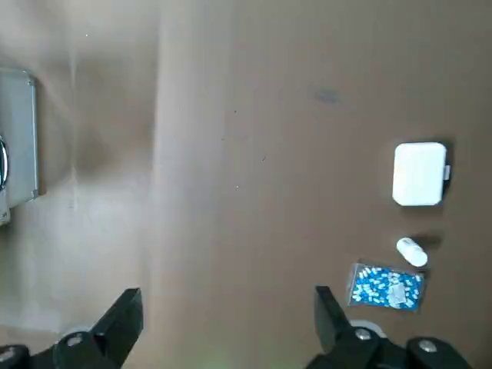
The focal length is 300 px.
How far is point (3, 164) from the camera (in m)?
0.51
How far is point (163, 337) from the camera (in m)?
0.68
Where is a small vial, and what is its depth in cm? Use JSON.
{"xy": [411, 250], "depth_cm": 53.5}
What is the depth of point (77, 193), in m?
0.61
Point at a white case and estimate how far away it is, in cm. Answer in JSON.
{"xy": [420, 174], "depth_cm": 50.7}
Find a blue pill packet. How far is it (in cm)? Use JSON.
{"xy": [386, 287], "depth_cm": 58.6}
